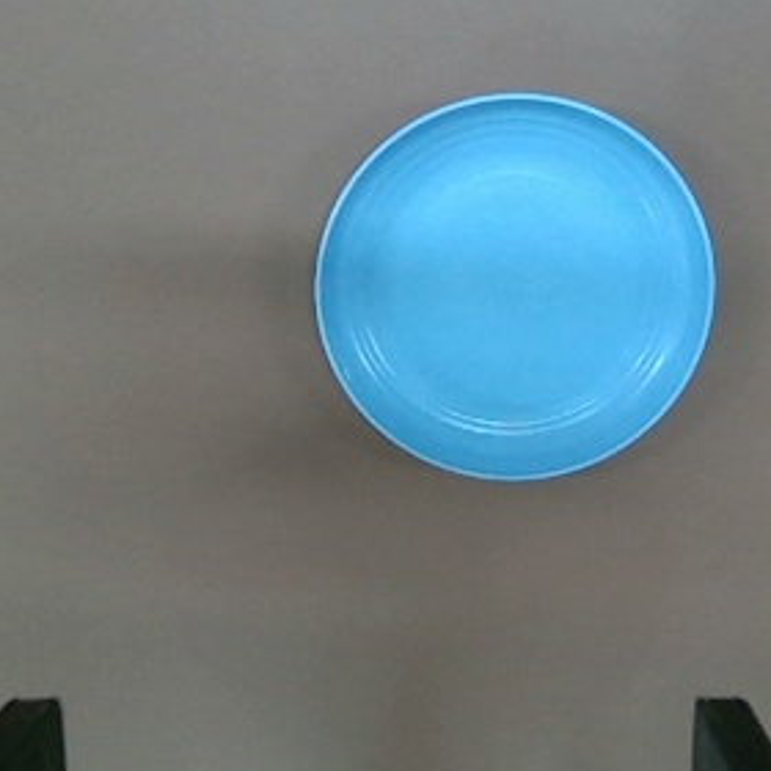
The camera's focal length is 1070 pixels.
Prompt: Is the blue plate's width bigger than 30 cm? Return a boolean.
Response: False

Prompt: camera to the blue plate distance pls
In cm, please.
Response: 54.1

